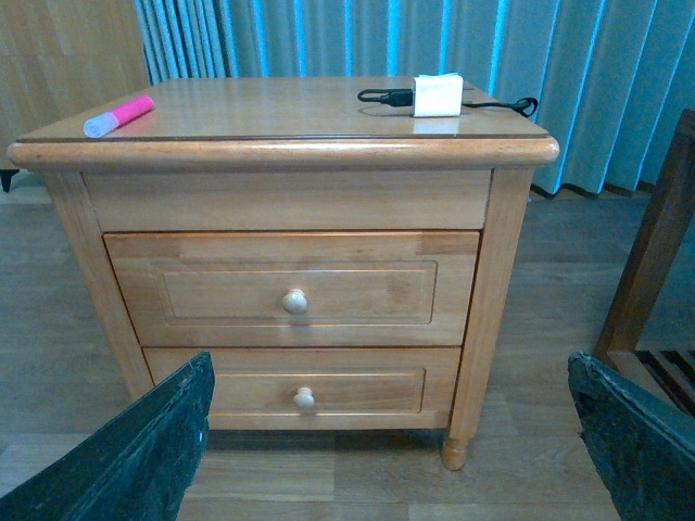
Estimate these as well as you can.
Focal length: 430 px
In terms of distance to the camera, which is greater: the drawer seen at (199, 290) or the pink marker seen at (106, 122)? The drawer.
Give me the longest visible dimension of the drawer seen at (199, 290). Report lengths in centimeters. 36.6 centimeters.
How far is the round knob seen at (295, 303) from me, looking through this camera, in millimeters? 439 millimeters.
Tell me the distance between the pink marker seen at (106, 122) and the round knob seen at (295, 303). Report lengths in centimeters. 24.0 centimeters.
